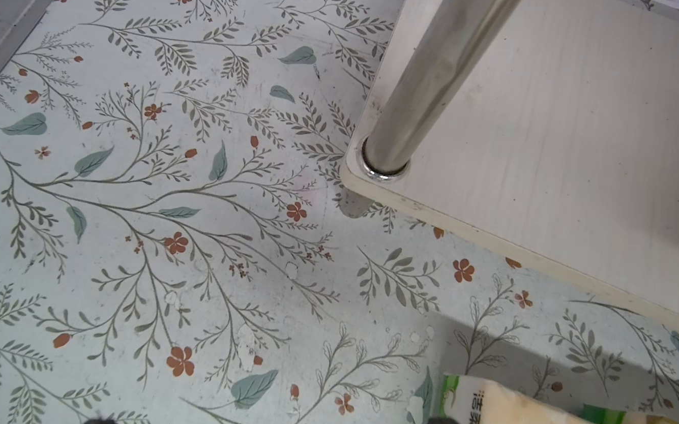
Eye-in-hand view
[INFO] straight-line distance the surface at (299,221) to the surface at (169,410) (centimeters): 14.4
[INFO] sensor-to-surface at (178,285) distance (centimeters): 21.4
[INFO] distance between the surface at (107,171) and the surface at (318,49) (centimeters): 19.6
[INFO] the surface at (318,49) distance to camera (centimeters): 30.7
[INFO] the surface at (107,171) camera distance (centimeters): 23.0
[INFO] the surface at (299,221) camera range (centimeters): 24.8
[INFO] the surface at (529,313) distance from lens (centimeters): 26.2
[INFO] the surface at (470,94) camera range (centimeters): 23.3
